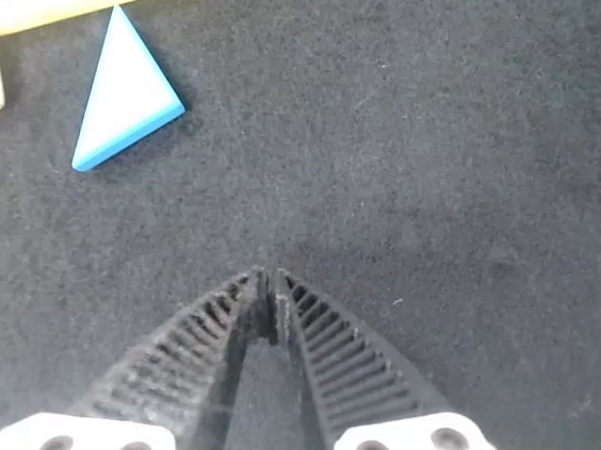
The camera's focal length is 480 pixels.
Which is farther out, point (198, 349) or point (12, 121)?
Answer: point (12, 121)
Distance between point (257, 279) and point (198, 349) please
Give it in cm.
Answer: 2.8 centimeters
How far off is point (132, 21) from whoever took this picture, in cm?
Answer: 14.0 centimeters
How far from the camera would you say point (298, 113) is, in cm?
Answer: 13.6 centimeters
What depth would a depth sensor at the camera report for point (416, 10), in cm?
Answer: 13.9 centimeters
